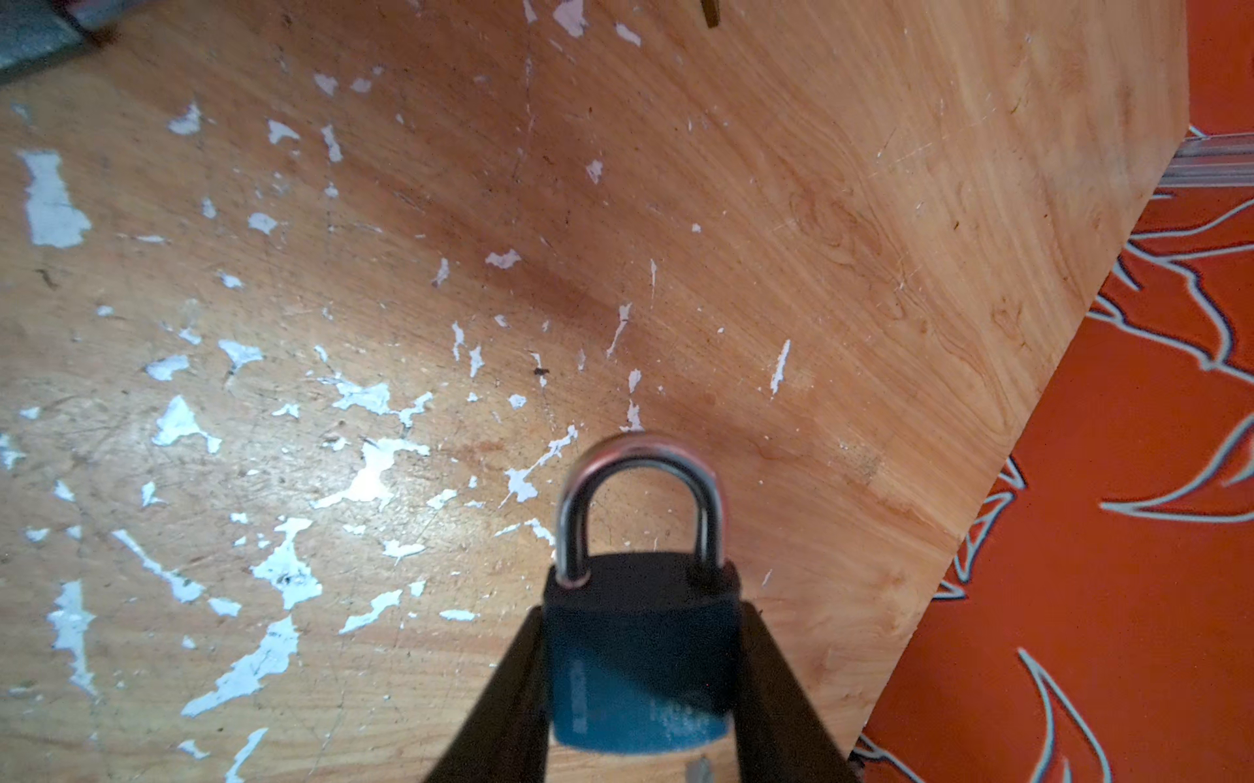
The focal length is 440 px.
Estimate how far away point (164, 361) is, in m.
0.12
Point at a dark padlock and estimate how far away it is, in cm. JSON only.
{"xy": [642, 613], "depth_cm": 7.7}
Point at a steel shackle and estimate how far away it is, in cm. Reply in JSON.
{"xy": [637, 449], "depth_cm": 7.7}
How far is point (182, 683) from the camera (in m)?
0.14
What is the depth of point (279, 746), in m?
0.16
